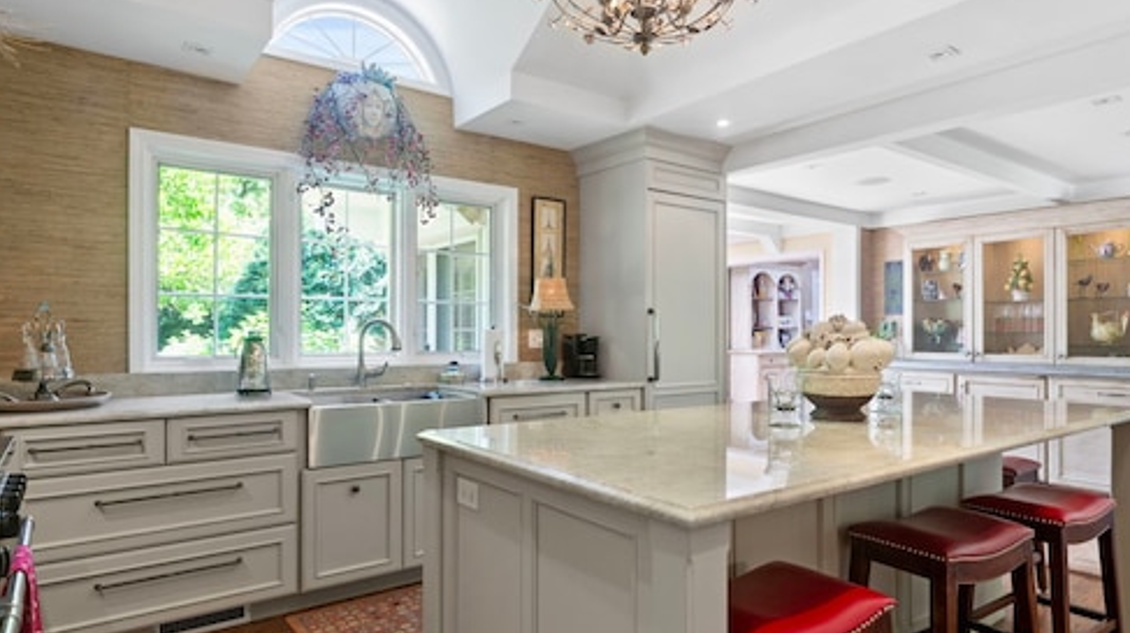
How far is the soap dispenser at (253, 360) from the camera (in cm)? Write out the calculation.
Edges: (252, 332), (252, 395)
Actual span ≈ 29.2 cm
Apparent span = 395 - 332 = 63 px
Focal length ≈ 690 px
Distance from the camera = focal length · actual span / apparent span = 690 · 29.2 / 63 = 319.8 cm
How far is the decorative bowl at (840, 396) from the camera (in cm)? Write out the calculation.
Edges: (800, 382), (879, 385)
Actual span ≈ 26.7 cm
Apparent span = √((879 - 800)² + (385 - 382)²) = 79 px
Distance from the camera = focal length · actual span / apparent span = 690 · 26.7 / 79 = 233.2 cm
